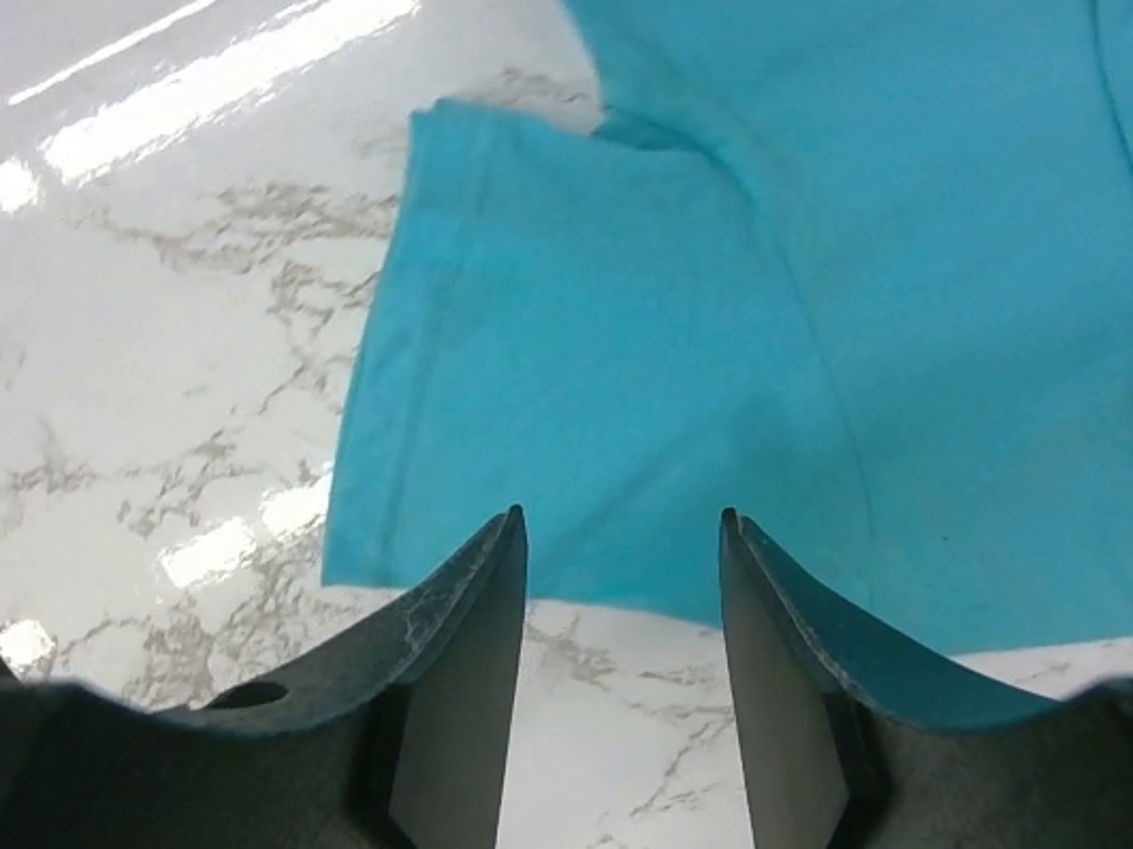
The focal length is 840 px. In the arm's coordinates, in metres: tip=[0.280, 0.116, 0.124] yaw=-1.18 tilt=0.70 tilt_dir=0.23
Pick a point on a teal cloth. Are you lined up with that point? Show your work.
Teal cloth: pixel (920, 265)
Going straight down, the gripper lands at: (574, 432)
Error right in the image ≈ 0.108 m
Error up in the image ≈ 0.051 m
Image right, in the arm's axes = (cos(yaw), sin(yaw)) = (cos(-1.18), sin(-1.18)) = (0.381, -0.925)
Image up, in the arm's axes = (-sin(yaw), cos(yaw)) = (0.925, 0.381)
Move = error right × image right + error up × image up = 0.108 × (0.381, -0.925) + 0.051 × (0.925, 0.381) = (0.088, -0.080) m
New position = tip + move = (0.280, 0.116) + (0.088, -0.080) = (0.368, 0.036) m
Distance to move = √(0.088² + (-0.080)²) = 0.119 m
Lined up (within 0.02 m)? 0.119 ≥ 0.02, so no
